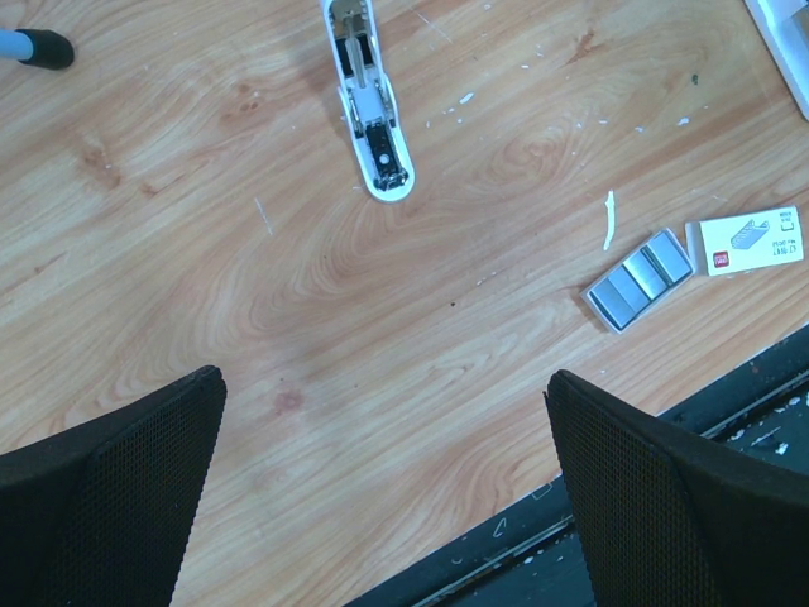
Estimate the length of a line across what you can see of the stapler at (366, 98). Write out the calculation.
Physical size ≈ 2.7 cm
Edge pixels: (343, 105), (393, 92)
Apparent size = √((393 - 343)² + (105 - 92)²) = 52 px
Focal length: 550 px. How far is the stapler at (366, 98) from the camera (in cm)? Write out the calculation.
Distance = focal length · physical size / apparent size = 550 · 2.7 / 52 = 28.6 cm
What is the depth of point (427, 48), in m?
0.308
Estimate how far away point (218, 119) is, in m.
0.306
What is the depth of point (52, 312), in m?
0.304
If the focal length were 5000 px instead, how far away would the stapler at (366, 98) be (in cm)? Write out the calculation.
Distance = focal length · physical size / apparent size = 5000 · 2.7 / 52 = 259.6 cm
